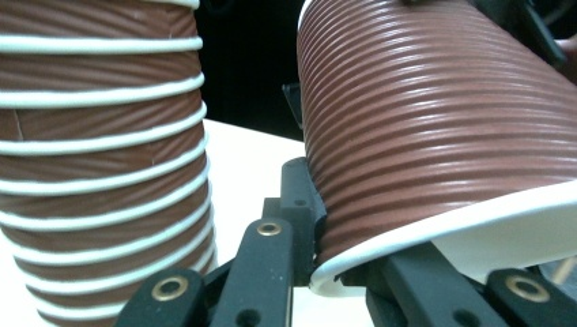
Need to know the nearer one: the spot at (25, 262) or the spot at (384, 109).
the spot at (384, 109)
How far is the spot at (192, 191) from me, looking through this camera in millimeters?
about 124 mm
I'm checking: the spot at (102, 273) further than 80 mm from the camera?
yes
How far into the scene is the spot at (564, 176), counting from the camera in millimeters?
about 59 mm
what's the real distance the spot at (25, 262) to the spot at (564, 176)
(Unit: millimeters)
about 164 mm
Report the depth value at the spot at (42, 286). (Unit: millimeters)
about 110 mm
